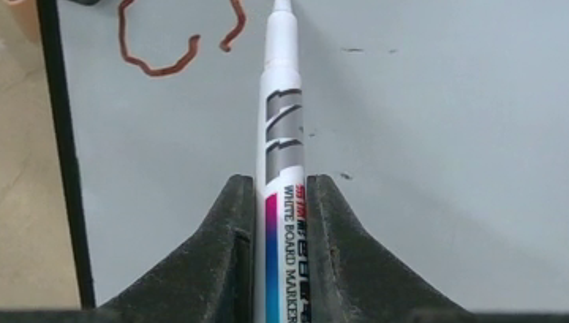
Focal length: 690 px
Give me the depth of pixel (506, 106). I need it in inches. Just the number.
8.1
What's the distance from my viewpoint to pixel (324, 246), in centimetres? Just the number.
10.2
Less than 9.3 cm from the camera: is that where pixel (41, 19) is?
no
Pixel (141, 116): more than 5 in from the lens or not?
yes
